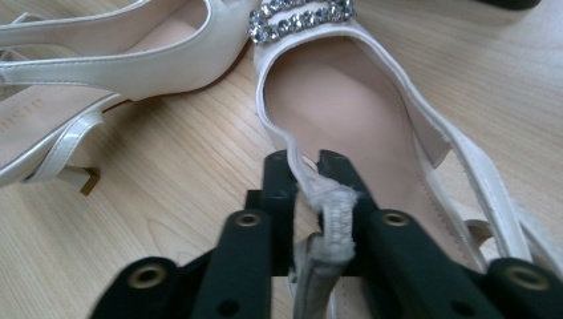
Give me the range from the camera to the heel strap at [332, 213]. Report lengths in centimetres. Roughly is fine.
The distance from the camera to the heel strap at [332, 213] is 8 centimetres.

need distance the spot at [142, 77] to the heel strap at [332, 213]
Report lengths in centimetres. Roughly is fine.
From the spot at [142, 77] to the heel strap at [332, 213] it is 14 centimetres.

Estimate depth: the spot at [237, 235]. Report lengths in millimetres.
The depth of the spot at [237, 235] is 64 millimetres.

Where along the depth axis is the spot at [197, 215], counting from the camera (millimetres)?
The spot at [197, 215] has a depth from the camera of 173 millimetres.

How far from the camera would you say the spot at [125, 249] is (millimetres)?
The spot at [125, 249] has a depth from the camera of 178 millimetres.

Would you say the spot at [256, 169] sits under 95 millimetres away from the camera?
Nope

